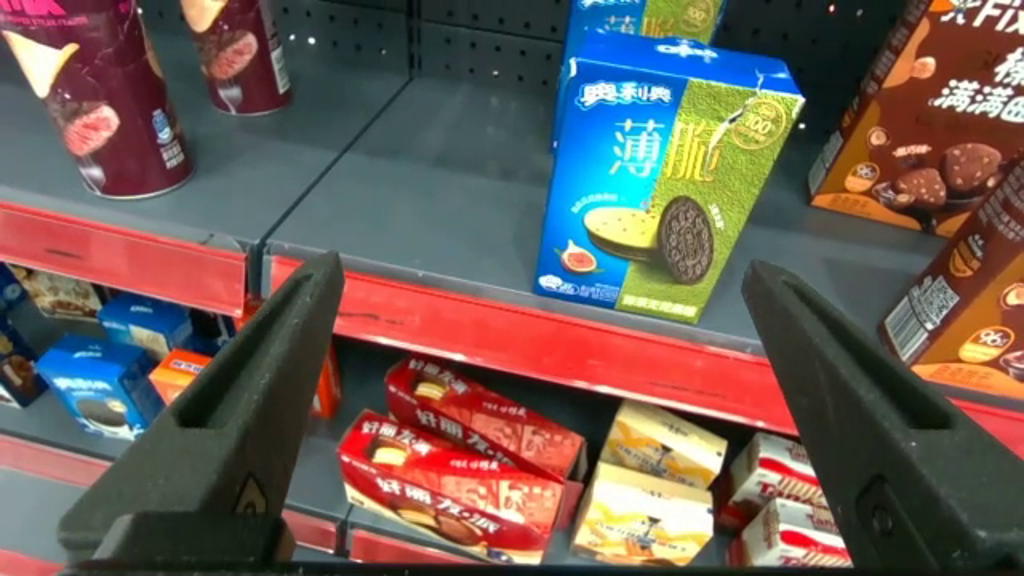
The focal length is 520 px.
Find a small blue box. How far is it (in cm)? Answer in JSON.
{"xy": [93, 370], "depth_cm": 57.5}
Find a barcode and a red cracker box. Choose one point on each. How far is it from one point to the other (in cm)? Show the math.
Barcode: at (908, 335), depth: about 25.4 cm
Red cracker box: at (464, 496), depth: about 49.8 cm
Difference across the image: about 29.7 cm
Depth difference = 49.8 - 25.4 = 24.4 cm
Distance = sqrt(difference across the image^2 + depth difference^2) = sqrt(29.7^2 + 24.4^2) = 38.4 cm
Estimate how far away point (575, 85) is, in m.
0.203
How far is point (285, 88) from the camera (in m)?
0.430
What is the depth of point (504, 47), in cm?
46.0
